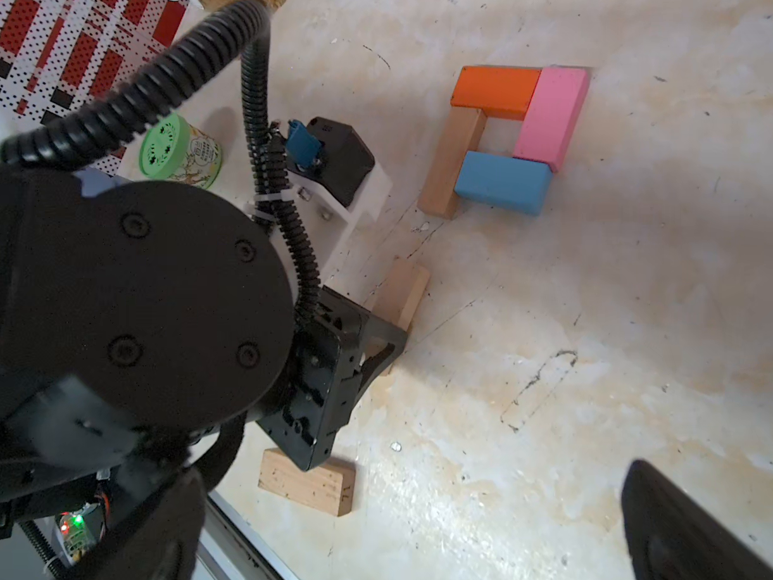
lateral/vertical alignment correction for the orange block at (x=497, y=91)
(A) right 6.2 centimetres and down 5.0 centimetres
(B) right 6.2 centimetres and up 5.0 centimetres
(C) left 6.2 centimetres and up 5.0 centimetres
(D) left 6.2 centimetres and down 5.0 centimetres
=> (B) right 6.2 centimetres and up 5.0 centimetres
how far forward along the gripper's axis is the orange block at (x=497, y=91) relative to the finger tips
(A) 53.0 centimetres
(B) 24.8 centimetres
(C) 113.0 centimetres
=> (B) 24.8 centimetres
